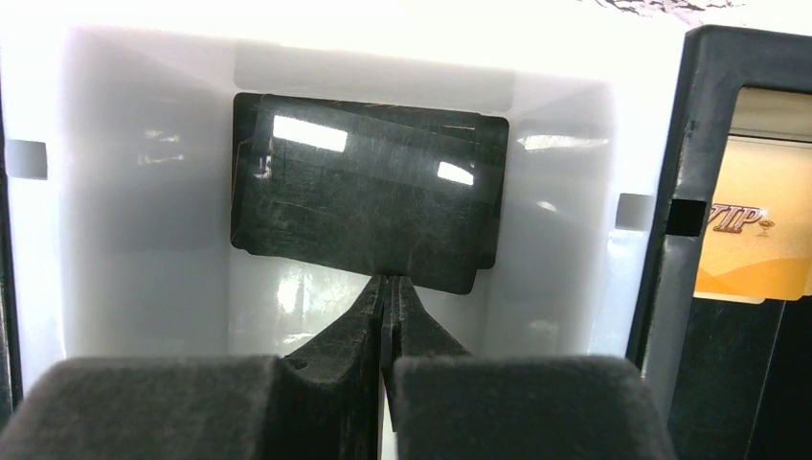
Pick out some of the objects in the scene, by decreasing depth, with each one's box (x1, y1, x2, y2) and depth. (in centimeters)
orange VIP card: [695, 136, 812, 303], 15.6 cm
black plastic card: [232, 94, 508, 294], 15.1 cm

